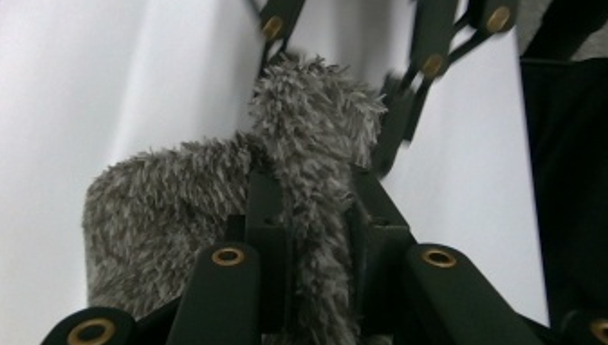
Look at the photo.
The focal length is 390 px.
Is the gap between the camera and the fur at [316, 132] smaller than 7 cm? No.
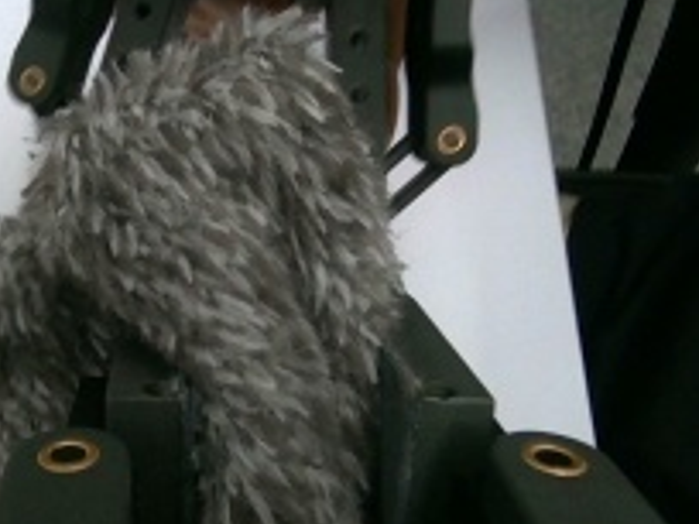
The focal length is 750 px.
Is the gap between the camera and the fuzzy grey cover at [210, 258] smaller than 10 cm? Yes.
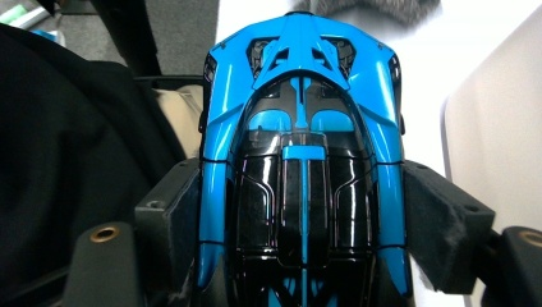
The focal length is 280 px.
Is the gap between the camera and the spot at [449, 69] smaller than 50 cm? Yes.
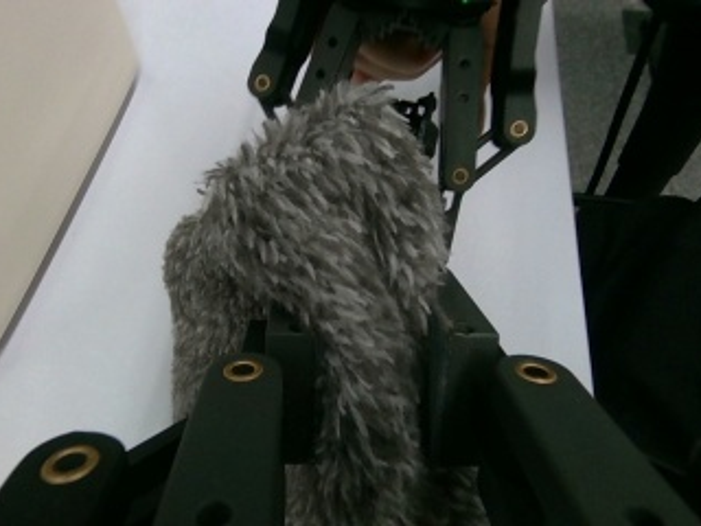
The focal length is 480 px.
Is the gap between the camera and the shaggy cover at [336, 231] smaller than 19 cm? Yes.
